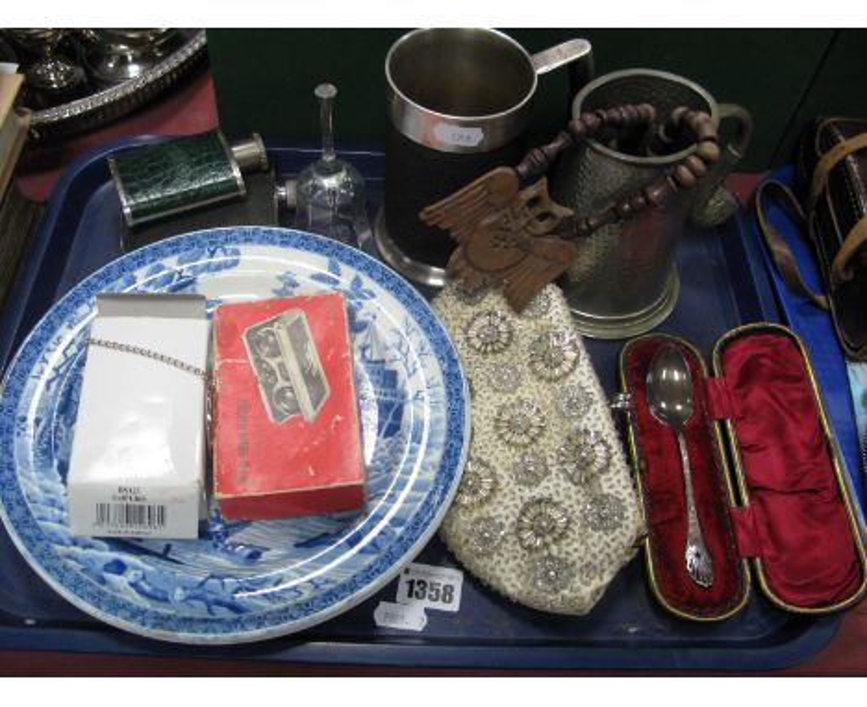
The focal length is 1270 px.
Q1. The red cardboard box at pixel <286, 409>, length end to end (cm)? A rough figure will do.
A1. 10 cm

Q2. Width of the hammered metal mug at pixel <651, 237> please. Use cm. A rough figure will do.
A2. 10 cm

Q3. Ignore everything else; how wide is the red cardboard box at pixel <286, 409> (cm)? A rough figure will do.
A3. 7 cm

